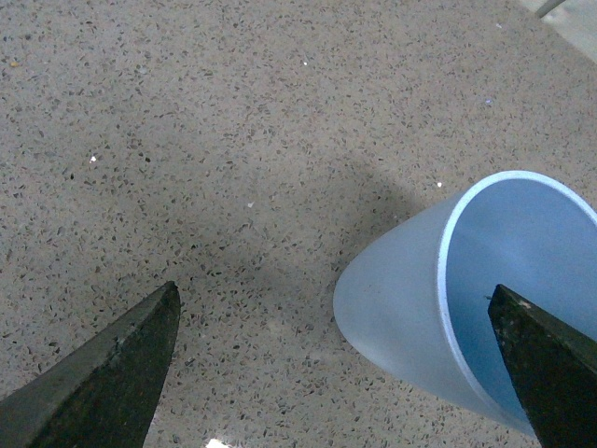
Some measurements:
the spot at x=132, y=92 camera distance: 191 millimetres
depth of the spot at x=335, y=26: 244 millimetres
3D distance between the spot at x=422, y=301 and the spot at x=132, y=92: 173 millimetres
distance camera to the spot at x=422, y=301: 106 millimetres
further back: the spot at x=139, y=24 or the spot at x=555, y=244: the spot at x=139, y=24
depth gap the spot at x=322, y=200 vs the spot at x=452, y=205: 104 millimetres
